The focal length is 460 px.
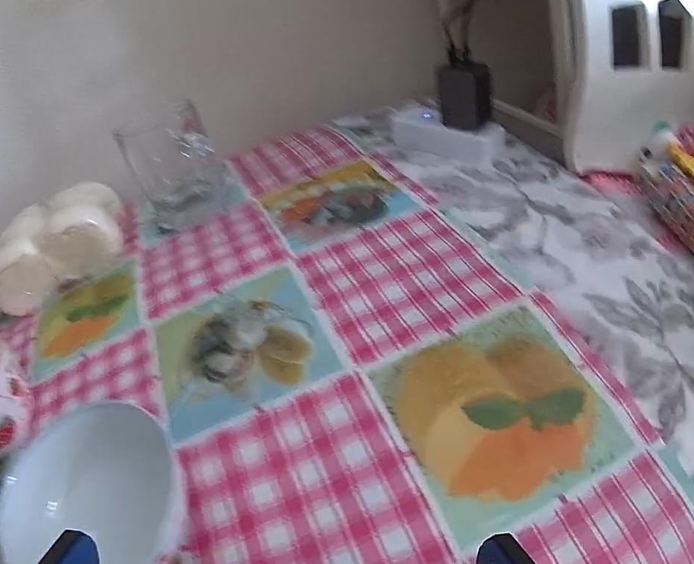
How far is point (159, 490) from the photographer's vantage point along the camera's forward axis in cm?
18.6

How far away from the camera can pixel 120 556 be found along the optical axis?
0.170m

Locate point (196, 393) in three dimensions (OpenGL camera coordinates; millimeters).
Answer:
(-96, -70, -272)

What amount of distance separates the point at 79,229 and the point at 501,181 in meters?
0.393

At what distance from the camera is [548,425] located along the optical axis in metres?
0.219

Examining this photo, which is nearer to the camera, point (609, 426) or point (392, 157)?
point (609, 426)

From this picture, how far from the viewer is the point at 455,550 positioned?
0.178 metres

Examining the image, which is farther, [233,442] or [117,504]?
[233,442]

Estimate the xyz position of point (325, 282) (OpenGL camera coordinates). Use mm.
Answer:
(-16, -1, -329)

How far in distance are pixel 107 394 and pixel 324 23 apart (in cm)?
51.2

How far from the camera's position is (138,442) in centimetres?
20.2

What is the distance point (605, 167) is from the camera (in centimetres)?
40.9

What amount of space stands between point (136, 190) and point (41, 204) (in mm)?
137

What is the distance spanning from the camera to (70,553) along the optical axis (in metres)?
0.072

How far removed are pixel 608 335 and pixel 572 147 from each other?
8.93 inches

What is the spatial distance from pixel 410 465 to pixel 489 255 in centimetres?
17.5

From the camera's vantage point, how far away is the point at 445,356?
0.860 feet

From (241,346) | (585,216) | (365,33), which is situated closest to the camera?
(241,346)

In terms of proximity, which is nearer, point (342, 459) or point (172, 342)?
point (342, 459)

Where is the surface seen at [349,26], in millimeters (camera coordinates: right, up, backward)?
(16, 349, -546)

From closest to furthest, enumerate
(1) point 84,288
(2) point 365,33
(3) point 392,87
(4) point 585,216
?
(4) point 585,216 → (1) point 84,288 → (2) point 365,33 → (3) point 392,87

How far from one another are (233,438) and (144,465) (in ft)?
0.190

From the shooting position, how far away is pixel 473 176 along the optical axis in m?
0.417
